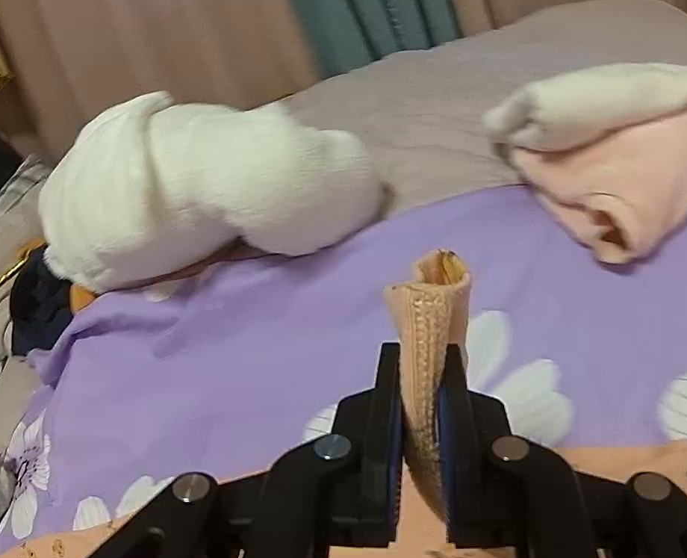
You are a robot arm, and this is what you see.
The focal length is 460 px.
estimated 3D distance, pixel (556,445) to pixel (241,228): 31.3cm
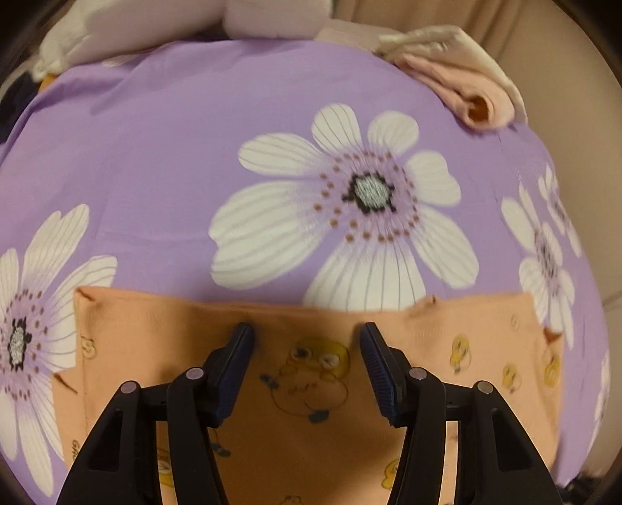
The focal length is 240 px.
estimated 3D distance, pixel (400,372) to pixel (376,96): 29.7cm
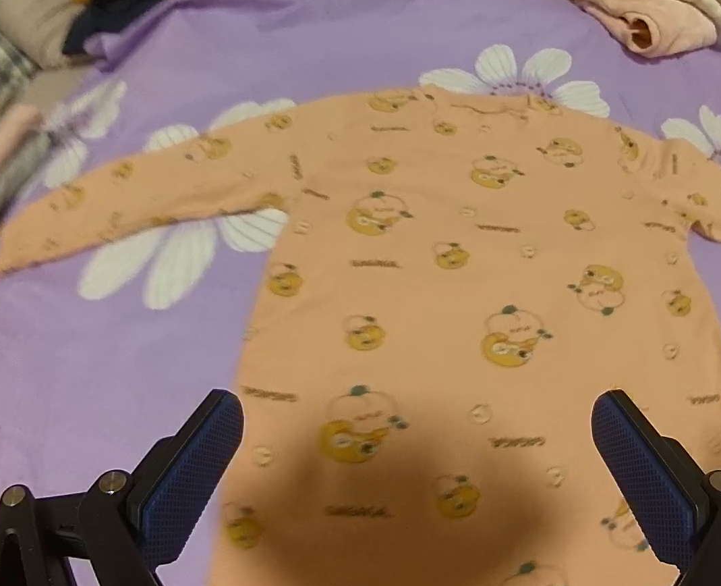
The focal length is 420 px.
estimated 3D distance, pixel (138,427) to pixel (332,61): 40.2cm
